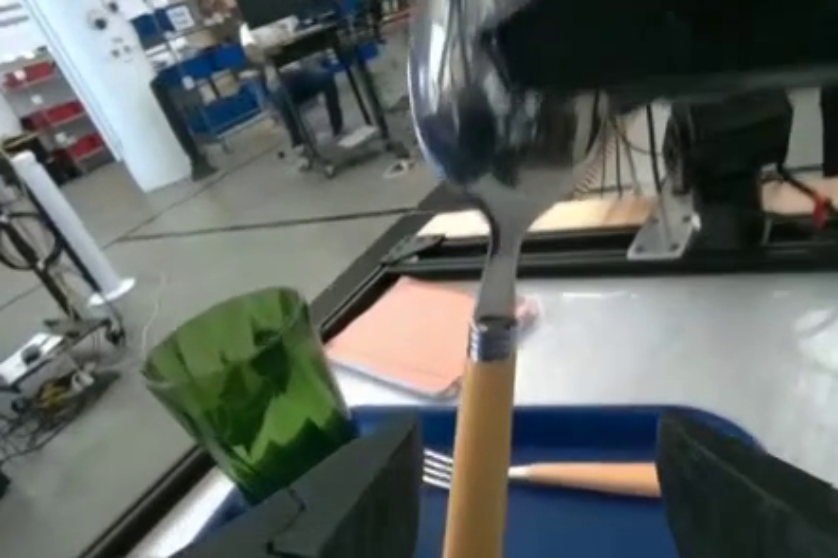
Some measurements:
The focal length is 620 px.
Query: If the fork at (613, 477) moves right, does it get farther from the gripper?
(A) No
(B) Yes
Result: (B) Yes
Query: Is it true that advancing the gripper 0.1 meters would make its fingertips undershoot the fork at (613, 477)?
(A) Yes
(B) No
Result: (A) Yes
